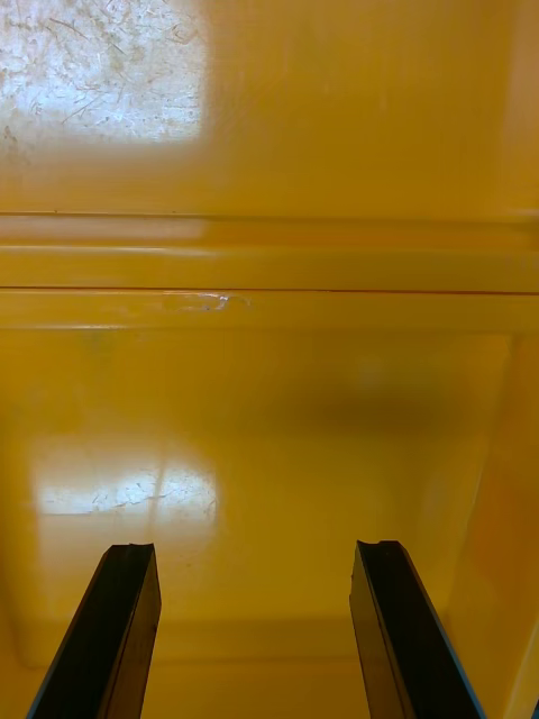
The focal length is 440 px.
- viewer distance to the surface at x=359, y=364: 237 mm
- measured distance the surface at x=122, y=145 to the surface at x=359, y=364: 157 mm
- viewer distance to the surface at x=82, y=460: 250 mm
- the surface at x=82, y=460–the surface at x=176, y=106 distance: 190 mm
